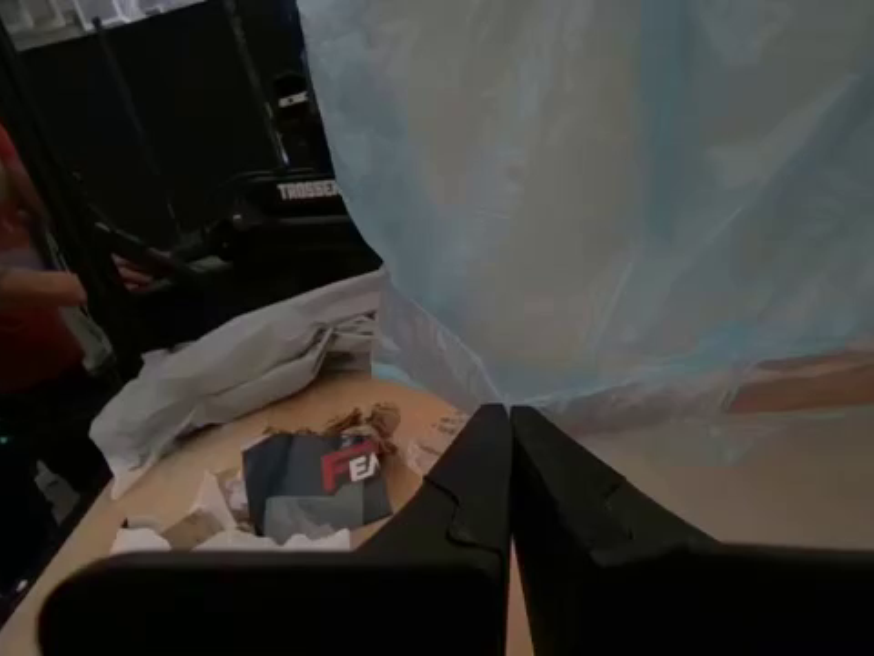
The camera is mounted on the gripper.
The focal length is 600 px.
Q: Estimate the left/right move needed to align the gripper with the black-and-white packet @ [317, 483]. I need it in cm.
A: 10.0 left
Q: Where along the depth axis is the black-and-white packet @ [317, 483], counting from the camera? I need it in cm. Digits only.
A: 42.7
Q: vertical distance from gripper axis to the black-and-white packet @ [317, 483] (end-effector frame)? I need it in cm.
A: 19.7 down
